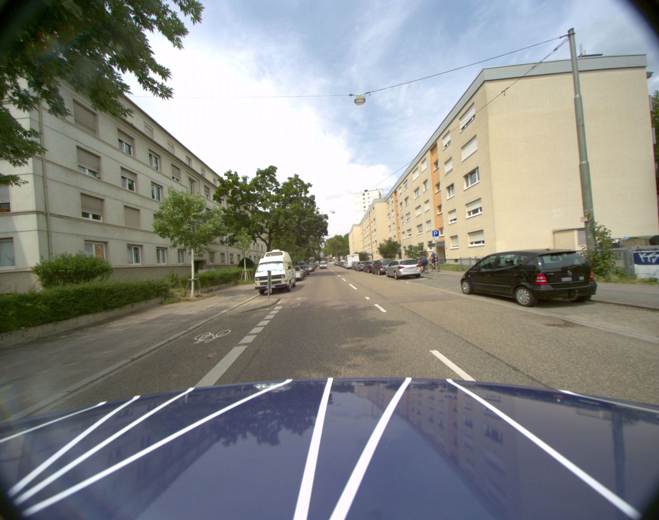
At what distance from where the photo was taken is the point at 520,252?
723 inches

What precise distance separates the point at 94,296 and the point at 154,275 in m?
14.7

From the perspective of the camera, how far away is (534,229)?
1829 centimetres

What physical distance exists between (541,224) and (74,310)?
27.4m

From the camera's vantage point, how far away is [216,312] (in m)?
9.14

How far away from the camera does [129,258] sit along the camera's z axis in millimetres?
18341

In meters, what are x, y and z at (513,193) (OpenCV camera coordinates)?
(14.49, -5.47, 18.30)

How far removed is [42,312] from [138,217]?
16.0 metres

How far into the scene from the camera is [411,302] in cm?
830

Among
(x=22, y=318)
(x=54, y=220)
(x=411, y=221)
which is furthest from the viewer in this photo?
(x=411, y=221)

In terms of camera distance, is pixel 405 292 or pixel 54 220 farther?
pixel 54 220

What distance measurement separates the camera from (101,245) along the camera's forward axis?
16.0 m

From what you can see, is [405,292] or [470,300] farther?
[405,292]

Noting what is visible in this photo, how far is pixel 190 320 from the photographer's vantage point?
320 inches

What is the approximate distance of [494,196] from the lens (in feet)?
60.2

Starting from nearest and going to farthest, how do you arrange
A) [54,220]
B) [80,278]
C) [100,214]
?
[80,278] → [54,220] → [100,214]

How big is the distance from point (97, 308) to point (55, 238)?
9615 mm

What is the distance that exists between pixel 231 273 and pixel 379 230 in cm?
4199

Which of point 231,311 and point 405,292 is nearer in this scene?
point 231,311

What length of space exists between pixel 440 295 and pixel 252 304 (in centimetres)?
808

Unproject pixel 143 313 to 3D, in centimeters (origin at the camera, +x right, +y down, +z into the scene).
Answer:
(-777, 210, 957)

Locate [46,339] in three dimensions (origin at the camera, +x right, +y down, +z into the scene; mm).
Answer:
(-7958, 2157, 6484)

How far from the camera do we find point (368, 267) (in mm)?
28224
